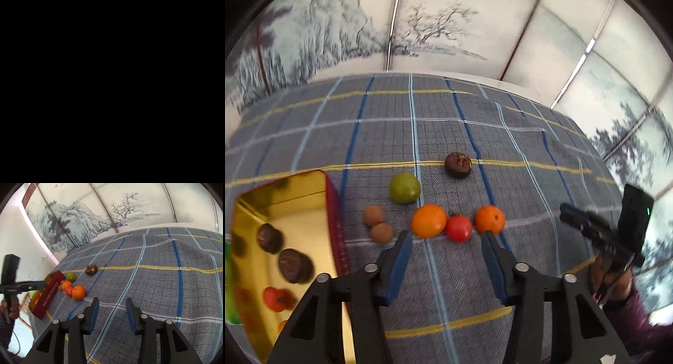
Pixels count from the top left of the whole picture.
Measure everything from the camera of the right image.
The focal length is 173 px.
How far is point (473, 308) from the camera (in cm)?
16.2
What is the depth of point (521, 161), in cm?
30.9
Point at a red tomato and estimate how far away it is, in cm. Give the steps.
Location: (459, 228)
Edge pixels: (444, 229), (472, 229)
Size in pixels = 472 - 444 = 28 px
Real size ≈ 3.1 cm
Depth = focal length × real size / size in pixels = 173 × 3.1 / 28 = 19.2 cm
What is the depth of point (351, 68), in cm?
42.1
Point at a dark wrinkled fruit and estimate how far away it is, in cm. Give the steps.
Location: (458, 165)
Edge pixels: (444, 164), (471, 166)
Size in pixels = √((471 - 444)² + (166 - 164)²) = 27 px
Real size ≈ 3.9 cm
Depth = focal length × real size / size in pixels = 173 × 3.9 / 27 = 25.0 cm
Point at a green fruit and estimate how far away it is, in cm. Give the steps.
Location: (405, 188)
Edge pixels: (389, 188), (421, 188)
Size in pixels = 421 - 389 = 32 px
Real size ≈ 3.8 cm
Depth = focal length × real size / size in pixels = 173 × 3.8 / 32 = 20.5 cm
